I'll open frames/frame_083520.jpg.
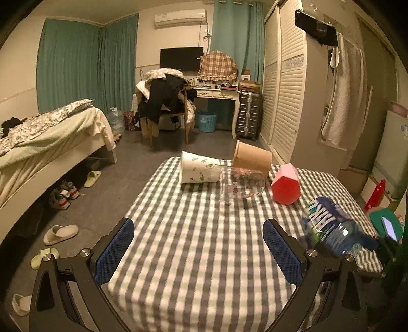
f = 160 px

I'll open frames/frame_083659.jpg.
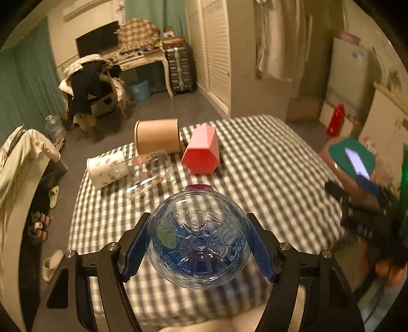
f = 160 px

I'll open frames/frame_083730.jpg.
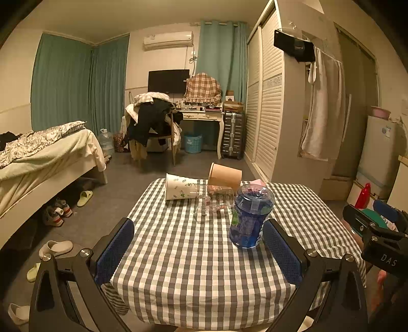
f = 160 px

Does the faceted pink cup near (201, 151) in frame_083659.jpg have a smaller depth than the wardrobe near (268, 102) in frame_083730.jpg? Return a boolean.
true

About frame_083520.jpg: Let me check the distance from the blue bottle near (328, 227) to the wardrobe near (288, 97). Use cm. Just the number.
150.7

